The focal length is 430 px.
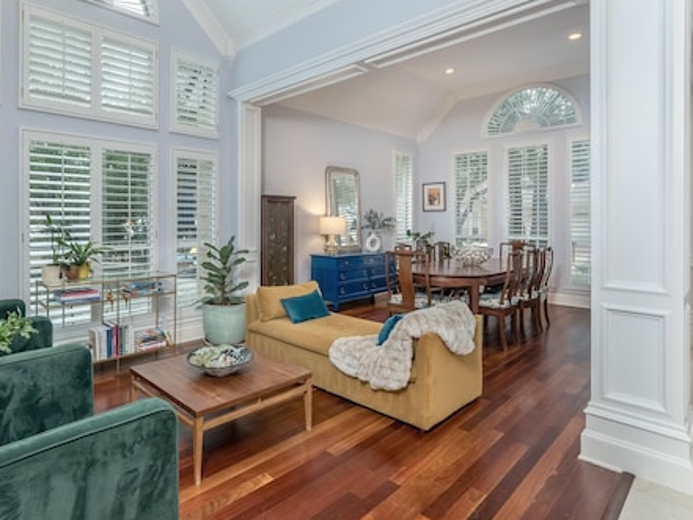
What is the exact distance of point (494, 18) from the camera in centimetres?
292

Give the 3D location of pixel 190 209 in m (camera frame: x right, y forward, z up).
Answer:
(-1.77, 4.57, 0.57)

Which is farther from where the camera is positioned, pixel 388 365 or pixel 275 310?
pixel 275 310

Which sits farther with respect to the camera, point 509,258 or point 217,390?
point 509,258

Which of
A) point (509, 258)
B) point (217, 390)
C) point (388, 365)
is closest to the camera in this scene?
point (217, 390)

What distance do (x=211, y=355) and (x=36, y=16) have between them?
3.39 meters

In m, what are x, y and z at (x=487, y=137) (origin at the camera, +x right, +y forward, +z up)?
(2.35, 7.56, 2.12)

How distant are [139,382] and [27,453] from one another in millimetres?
1839

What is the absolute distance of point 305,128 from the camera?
633 cm

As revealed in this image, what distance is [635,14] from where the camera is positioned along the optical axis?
2.44 metres

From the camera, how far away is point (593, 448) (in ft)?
8.78

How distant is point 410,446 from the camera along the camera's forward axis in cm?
267

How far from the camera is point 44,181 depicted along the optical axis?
3.42 m

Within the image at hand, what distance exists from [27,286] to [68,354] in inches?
89.9

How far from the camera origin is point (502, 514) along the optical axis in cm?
215

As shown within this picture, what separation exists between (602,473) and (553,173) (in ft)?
17.7

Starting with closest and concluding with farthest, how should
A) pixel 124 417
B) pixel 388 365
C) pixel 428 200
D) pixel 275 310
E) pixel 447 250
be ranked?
1. pixel 124 417
2. pixel 388 365
3. pixel 275 310
4. pixel 447 250
5. pixel 428 200

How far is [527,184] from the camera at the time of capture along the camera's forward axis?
287 inches

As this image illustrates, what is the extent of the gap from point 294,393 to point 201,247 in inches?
103

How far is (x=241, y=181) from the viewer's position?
16.1ft

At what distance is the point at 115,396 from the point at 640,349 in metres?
3.45

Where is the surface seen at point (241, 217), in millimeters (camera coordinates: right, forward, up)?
(-1285, 4955, 517)

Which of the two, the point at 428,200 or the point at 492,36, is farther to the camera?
the point at 428,200
